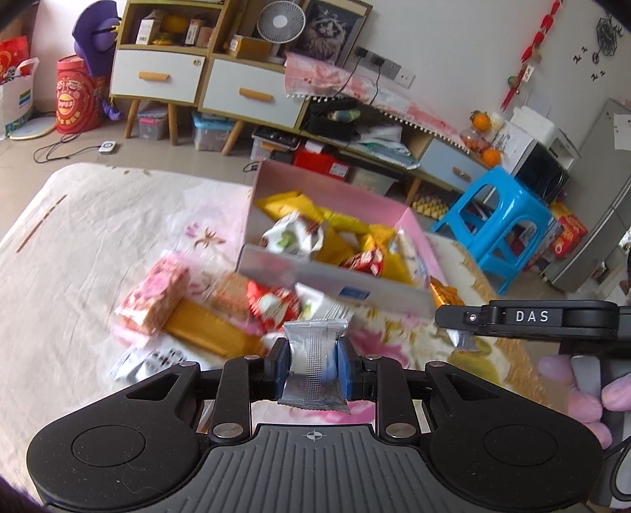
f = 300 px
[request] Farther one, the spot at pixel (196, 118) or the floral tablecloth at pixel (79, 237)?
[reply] The spot at pixel (196, 118).
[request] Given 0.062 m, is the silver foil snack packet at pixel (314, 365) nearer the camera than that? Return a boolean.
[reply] False
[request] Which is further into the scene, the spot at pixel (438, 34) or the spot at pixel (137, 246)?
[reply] The spot at pixel (438, 34).
